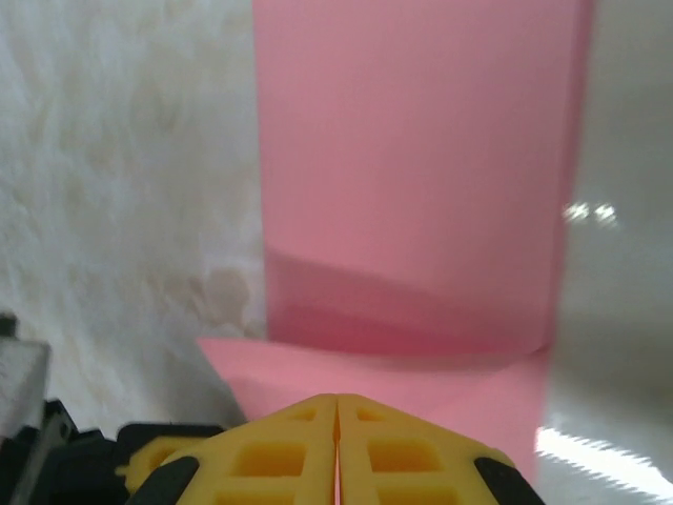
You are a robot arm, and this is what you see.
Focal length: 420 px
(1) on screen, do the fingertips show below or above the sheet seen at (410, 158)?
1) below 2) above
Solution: 1) below
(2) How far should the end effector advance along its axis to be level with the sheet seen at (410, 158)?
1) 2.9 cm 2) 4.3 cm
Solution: 2) 4.3 cm
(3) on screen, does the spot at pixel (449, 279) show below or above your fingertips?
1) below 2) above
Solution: 2) above
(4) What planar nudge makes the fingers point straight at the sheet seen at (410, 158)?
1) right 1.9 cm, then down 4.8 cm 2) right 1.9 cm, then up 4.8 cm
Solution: 2) right 1.9 cm, then up 4.8 cm
